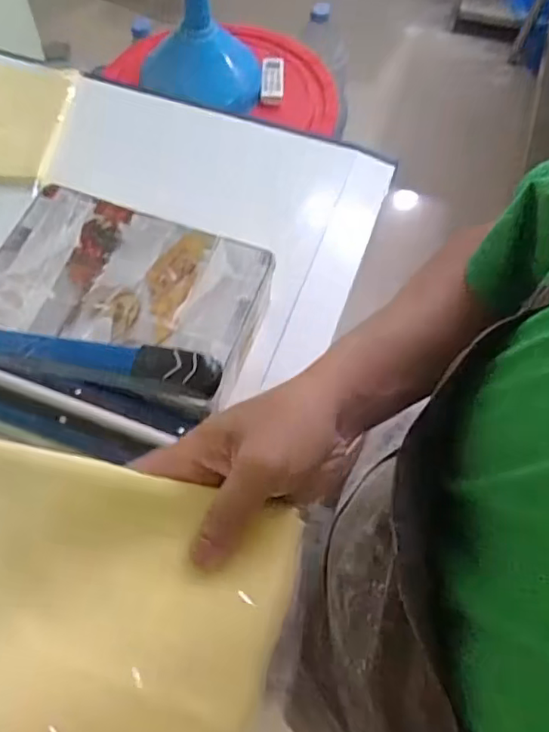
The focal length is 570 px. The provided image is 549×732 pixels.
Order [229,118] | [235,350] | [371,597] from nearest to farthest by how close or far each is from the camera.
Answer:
[371,597], [235,350], [229,118]

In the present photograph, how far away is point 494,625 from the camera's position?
24.8 cm

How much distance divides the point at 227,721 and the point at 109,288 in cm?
46.3

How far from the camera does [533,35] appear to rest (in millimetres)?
2419

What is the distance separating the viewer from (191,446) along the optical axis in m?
0.32

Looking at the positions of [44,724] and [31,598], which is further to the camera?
[31,598]

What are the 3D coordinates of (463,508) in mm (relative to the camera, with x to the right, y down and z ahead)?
(87, 67, 288)

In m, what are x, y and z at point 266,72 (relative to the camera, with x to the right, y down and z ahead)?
(-0.032, -0.723, 1.383)

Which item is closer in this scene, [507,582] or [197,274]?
[507,582]

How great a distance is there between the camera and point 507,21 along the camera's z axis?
238.8 cm

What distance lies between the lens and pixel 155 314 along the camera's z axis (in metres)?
0.59

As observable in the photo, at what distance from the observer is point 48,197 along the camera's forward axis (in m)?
0.65

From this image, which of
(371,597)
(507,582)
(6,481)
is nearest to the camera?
(507,582)

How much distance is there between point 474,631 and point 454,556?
0.126 feet

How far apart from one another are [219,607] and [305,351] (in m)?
0.80

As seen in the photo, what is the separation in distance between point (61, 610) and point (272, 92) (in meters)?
1.33

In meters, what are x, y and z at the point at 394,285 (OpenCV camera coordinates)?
(0.441, -0.321, 2.291)

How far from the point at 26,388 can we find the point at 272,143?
1.834 feet

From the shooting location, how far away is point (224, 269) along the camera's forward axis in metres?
0.64

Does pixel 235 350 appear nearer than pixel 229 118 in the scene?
Yes

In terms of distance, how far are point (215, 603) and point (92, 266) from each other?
44.9cm

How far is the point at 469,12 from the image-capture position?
239.8 centimetres

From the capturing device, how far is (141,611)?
28.2 centimetres
